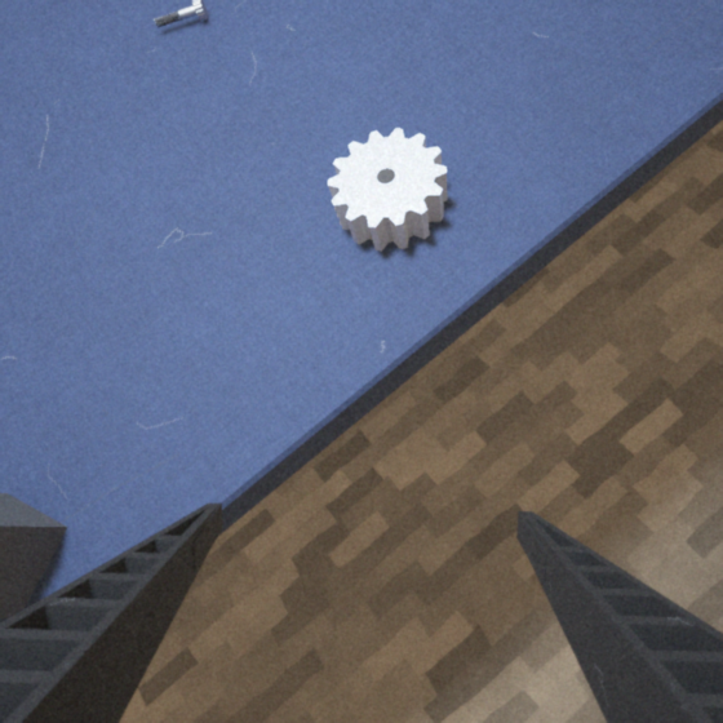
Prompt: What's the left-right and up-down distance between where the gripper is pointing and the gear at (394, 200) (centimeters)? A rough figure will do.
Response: right: 1 cm, up: 11 cm

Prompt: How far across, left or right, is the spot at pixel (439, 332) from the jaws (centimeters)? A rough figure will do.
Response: right: 3 cm

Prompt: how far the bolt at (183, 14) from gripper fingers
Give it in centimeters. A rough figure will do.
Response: 31 cm

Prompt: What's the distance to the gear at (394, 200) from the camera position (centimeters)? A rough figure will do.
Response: 21 cm

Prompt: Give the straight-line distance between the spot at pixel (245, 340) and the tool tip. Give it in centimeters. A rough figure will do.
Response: 10 cm

